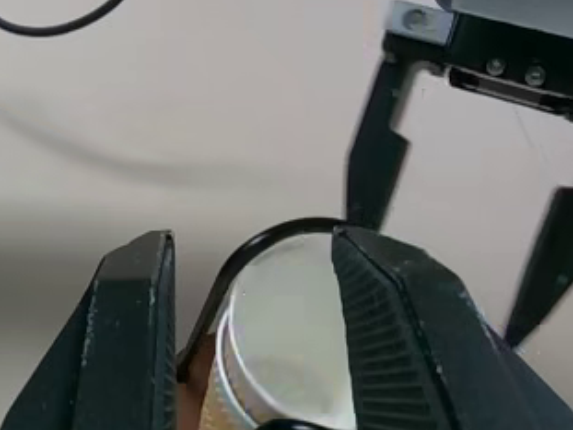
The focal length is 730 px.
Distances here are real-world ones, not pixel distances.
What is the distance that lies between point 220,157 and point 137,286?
36.3 centimetres

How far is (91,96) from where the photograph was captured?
433 mm

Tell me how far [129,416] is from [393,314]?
0.031 meters

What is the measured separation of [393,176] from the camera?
0.781 ft

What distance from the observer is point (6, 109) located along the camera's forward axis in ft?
1.334

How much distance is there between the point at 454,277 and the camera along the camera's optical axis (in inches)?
3.29

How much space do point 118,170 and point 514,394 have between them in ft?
1.187

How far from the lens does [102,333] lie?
0.071m

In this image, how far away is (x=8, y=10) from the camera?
1.476 feet

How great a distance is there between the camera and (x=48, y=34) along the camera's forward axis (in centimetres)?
44.5

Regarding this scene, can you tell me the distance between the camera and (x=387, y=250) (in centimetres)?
9.2

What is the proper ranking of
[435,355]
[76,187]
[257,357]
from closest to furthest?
[435,355] < [257,357] < [76,187]

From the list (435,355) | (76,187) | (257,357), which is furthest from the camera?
(76,187)

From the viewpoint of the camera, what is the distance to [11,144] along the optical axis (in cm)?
39.5

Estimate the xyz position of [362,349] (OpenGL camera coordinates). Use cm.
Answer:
(0.9, -1.6, -9.1)

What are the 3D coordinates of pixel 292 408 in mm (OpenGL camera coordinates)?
(1, -63, -244)

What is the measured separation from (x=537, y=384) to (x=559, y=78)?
152mm

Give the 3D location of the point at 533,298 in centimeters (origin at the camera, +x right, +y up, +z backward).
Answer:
(7.2, -2.4, -23.1)

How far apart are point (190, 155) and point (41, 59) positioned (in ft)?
0.373

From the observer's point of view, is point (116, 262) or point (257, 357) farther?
point (257, 357)

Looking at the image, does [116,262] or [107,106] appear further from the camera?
[107,106]
